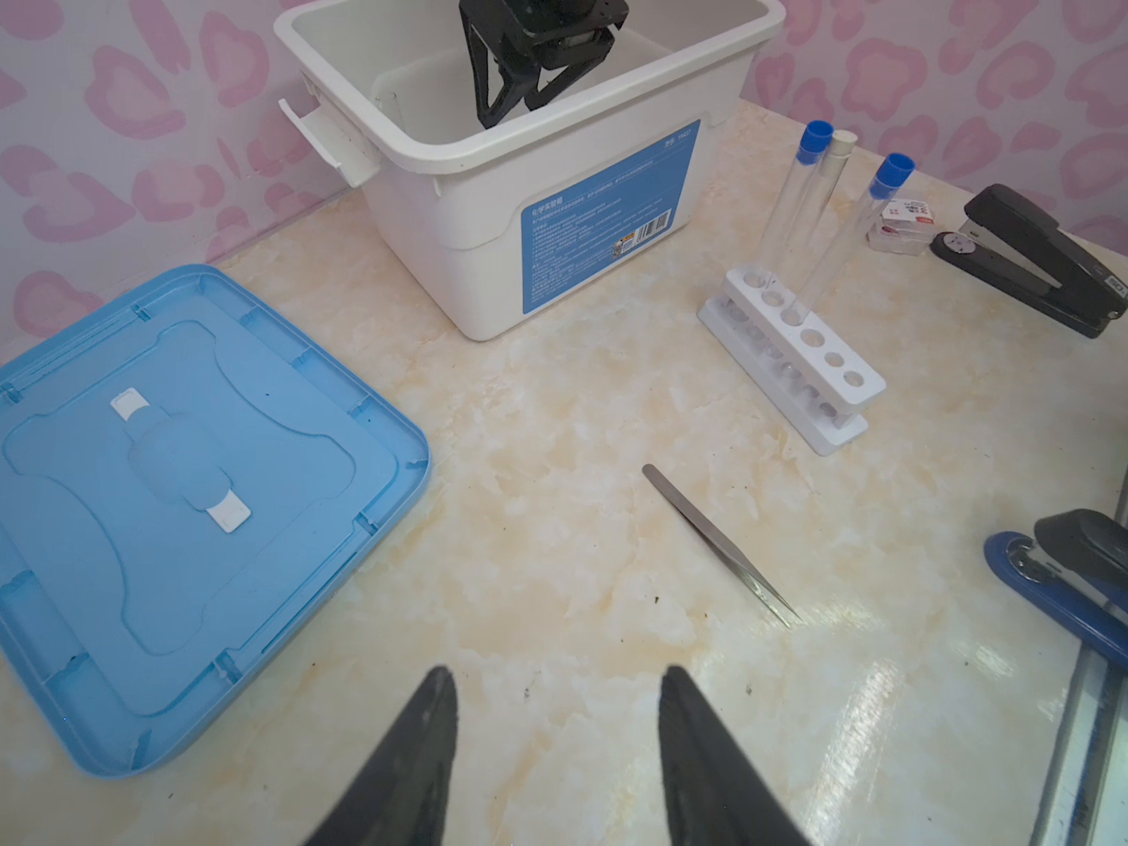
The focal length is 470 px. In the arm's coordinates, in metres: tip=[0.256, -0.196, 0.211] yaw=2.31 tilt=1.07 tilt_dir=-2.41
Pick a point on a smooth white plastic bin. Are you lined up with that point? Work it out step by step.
Smooth white plastic bin: at (512, 209)
Spot straight below the gripper: (547, 743)
Gap right in the image ~ -0.022 m
Gap up in the image ~ 0.277 m
Image right, in the arm's axes = (cos(yaw), sin(yaw)) = (cos(2.31), sin(2.31)) = (-0.674, 0.739)
Image up, in the arm's axes = (-sin(yaw), cos(yaw)) = (-0.739, -0.674)
Move = gap right * image right + gap up * image up = -0.022 * (-0.674, 0.739) + 0.277 * (-0.739, -0.674) = (-0.190, -0.203) m
Goal = tip + move = (0.256, -0.196) + (-0.190, -0.203) = (0.066, -0.399) m
Distance to move = sqrt((-0.190)**2 + (-0.203)**2) = 0.278 m
Lined up (within 0.02 m)? 0.278 >= 0.02, so no
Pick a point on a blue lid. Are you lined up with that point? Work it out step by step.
Blue lid: at (169, 477)
Spot straight below the gripper: (547, 743)
Gap right in the image ~ -0.271 m
Gap up in the image ~ 0.154 m
Image right, in the arm's axes = (cos(yaw), sin(yaw)) = (cos(2.31), sin(2.31)) = (-0.674, 0.739)
Image up, in the arm's axes = (-sin(yaw), cos(yaw)) = (-0.739, -0.674)
Move = gap right * image right + gap up * image up = -0.271 * (-0.674, 0.739) + 0.154 * (-0.739, -0.674) = (0.069, -0.304) m
Goal = tip + move = (0.256, -0.196) + (0.069, -0.304) = (0.325, -0.500) m
Distance to move = sqrt(0.069**2 + (-0.304)**2) = 0.312 m
Lined up (within 0.02 m)? 0.312 >= 0.02, so no
